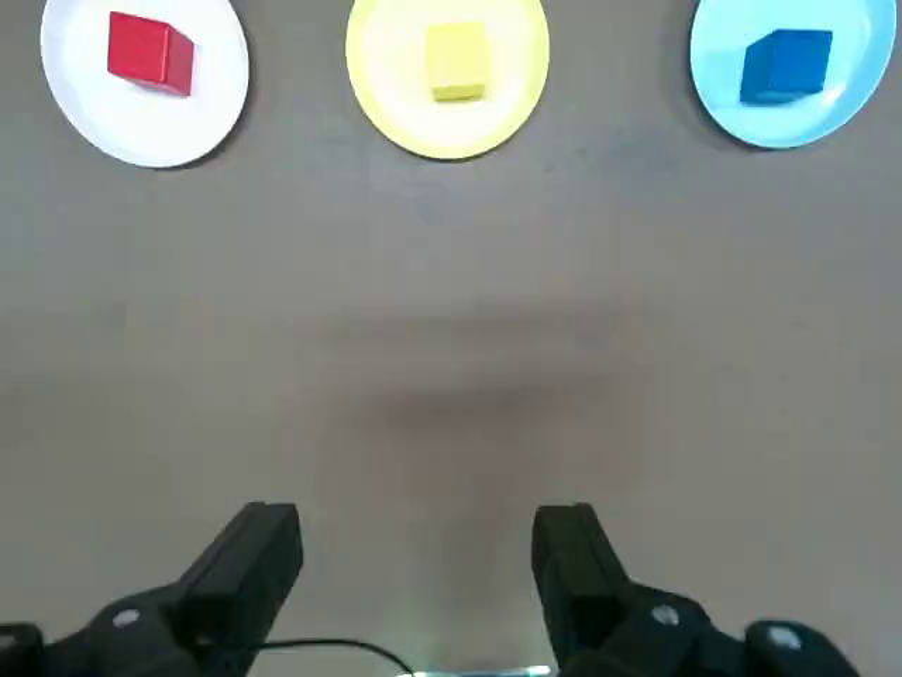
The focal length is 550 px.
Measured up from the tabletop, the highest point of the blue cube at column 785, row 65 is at 2.1 inches.
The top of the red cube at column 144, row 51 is 1.8 inches above the tabletop.
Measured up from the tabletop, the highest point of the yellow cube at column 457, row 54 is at 2.3 inches.
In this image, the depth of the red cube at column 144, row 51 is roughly 18.1 inches.
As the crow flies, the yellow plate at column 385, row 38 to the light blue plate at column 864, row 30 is 17.5 inches.
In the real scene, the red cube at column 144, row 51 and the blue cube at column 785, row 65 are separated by 21.7 inches, point to point.
